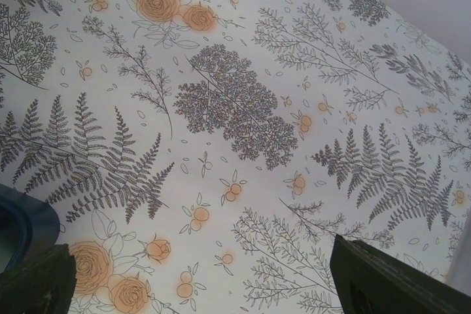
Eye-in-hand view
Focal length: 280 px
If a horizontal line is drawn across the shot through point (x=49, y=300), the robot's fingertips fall above it.
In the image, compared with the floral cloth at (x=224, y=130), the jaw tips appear lower.
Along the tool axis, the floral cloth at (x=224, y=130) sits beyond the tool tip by 167 mm.
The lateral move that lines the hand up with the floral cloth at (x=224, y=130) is 12 mm right.
